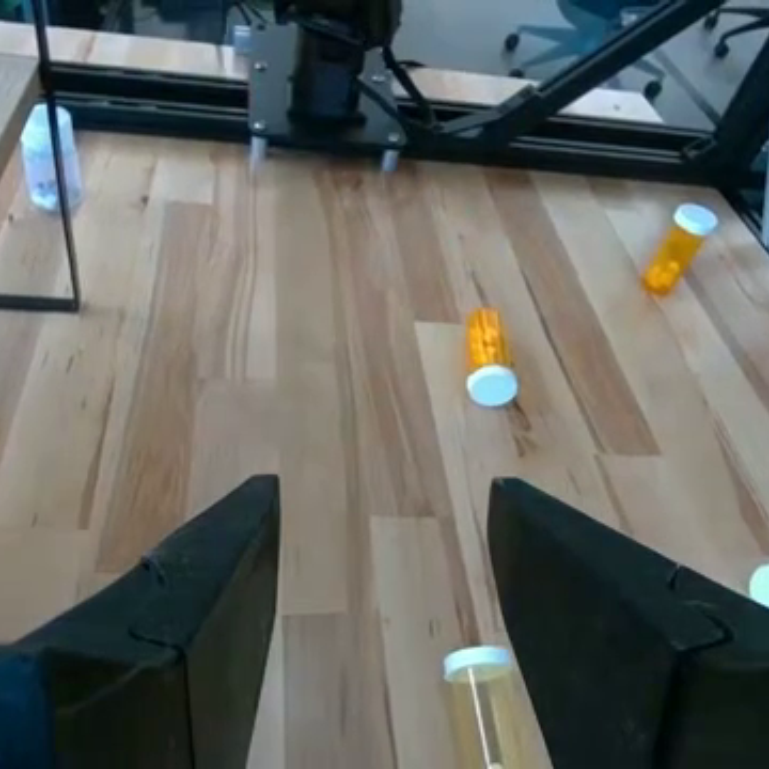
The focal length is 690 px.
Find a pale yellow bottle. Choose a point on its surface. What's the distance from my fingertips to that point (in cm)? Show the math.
Where the fingertips would meet: pixel (398, 511), depth ≈ 11.0 cm
Pale yellow bottle: pixel (483, 682), depth ≈ 29.1 cm
Ahead = object depth − fingertip depth = 29.1 − 11.0 = 18.1 cm
Right of the fingertips ≈ 5.3 cm
Down from the fingertips ≈ 10.4 cm
Total distance = √(ahead² + right² + down²) = √(18.1² + 5.3² + 10.4²) = 21.5 cm
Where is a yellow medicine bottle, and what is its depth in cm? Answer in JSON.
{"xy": [492, 383], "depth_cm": 38.9}
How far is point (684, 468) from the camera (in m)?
0.387
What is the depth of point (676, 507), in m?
0.367
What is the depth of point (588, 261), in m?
0.510
